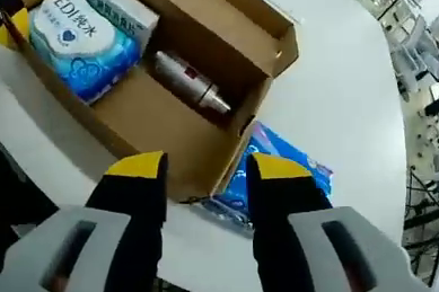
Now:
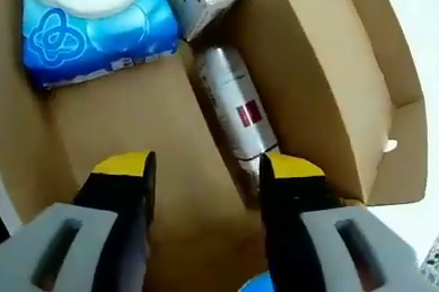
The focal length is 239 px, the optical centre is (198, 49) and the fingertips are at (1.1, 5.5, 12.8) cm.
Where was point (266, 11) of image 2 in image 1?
[176, 23]
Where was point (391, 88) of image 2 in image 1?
[269, 31]
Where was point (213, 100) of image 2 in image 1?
[169, 78]
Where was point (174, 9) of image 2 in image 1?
[132, 39]
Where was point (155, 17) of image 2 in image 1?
[126, 44]
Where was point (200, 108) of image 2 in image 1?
[165, 88]
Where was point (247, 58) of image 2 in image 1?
[176, 48]
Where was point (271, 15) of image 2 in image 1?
[180, 23]
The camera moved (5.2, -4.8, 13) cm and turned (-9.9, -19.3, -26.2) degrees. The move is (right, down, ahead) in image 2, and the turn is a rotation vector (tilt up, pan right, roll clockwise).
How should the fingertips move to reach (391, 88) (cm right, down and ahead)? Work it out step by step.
In image 1: (269, 31)
Lens distortion: too large to triangulate
Depth by eye ≈ 19.5 cm
Right of the camera ≈ 20.9 cm
Down from the camera ≈ 4.2 cm
Offset = (right, down, depth) - fingertips = (20.9, 4.2, 19.5) - (1.1, 5.5, 12.8) = (19.8, -1.3, 6.7) cm
Would closing now pinch that exact spot? no
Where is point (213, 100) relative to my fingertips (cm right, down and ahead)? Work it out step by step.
In image 1: (169, 78)
Lens distortion: small
Without the rotation = (169, 78) rotated by (9.9, 19.3, 26.2) degrees = (247, 40)
Disparity in y = 40 - 100 = -60 px
Pixels from centre = 40 - 49 = -9 px
Depth = (focal length · move down - pixels from centre · move ahead) / disparity = (239 · (-4.8) - (-9) · 13) / (-60) = (-1147.2 - (-117)) / (-60) = -1030.2 / (-60) = 17.2 cm
Right of the camera = (x - centre x) · depth / focal length = (213 - 198) · 17.2 / 239 = 1.1 cm
Down from the camera = (y - centre y) · depth / focal length = (100 - 49) · 17.2 / 239 = 3.7 cm
Offset = (right, down, depth) - fingertips = (1.1, 3.7, 17.2) - (1.1, 5.5, 12.8) = (0.0, -1.8, 4.4) cm
Would closing now pinch that exact spot? no
